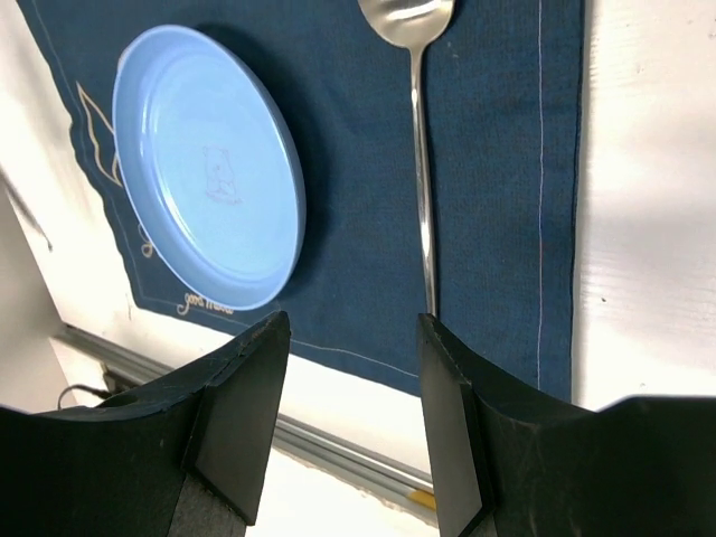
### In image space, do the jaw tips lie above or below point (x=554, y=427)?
Above.

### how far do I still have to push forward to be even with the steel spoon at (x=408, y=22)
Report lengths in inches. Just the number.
5.4

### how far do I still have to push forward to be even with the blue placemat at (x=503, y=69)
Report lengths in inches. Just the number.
4.3

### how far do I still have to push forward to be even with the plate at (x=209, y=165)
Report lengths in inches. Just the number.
7.4

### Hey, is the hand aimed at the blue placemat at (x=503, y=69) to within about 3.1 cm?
No.

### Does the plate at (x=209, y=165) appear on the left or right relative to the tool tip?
left

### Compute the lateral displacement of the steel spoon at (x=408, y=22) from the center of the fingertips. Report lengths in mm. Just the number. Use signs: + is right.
+24

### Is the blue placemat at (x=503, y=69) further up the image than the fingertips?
Yes.

